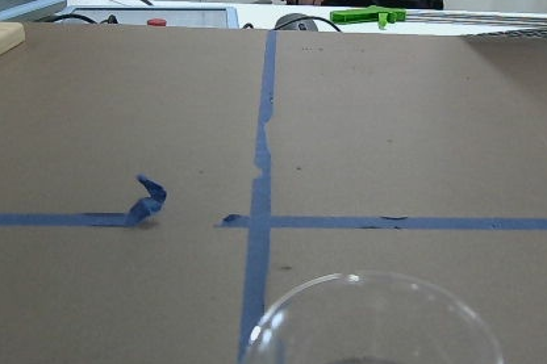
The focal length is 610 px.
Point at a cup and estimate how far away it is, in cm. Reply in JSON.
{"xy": [367, 344], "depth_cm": 20.6}
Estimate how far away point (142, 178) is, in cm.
29.1
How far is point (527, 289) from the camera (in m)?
0.254
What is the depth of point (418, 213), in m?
0.308
